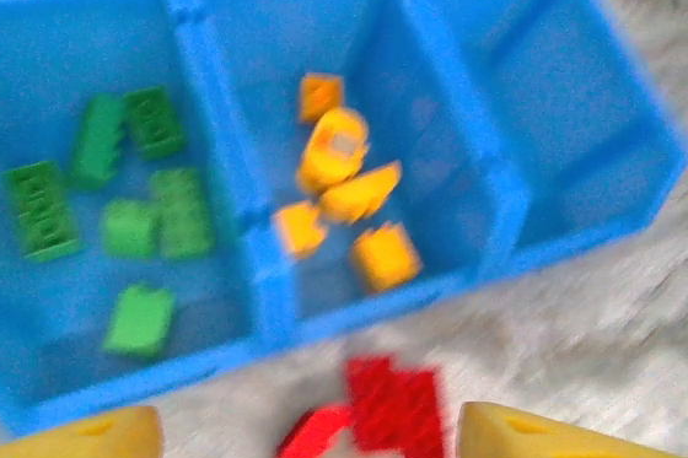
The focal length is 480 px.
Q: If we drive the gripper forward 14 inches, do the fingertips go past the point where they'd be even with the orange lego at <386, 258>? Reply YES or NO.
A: YES.
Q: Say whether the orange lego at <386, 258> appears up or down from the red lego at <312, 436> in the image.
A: up
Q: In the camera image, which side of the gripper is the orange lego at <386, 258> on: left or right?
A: right
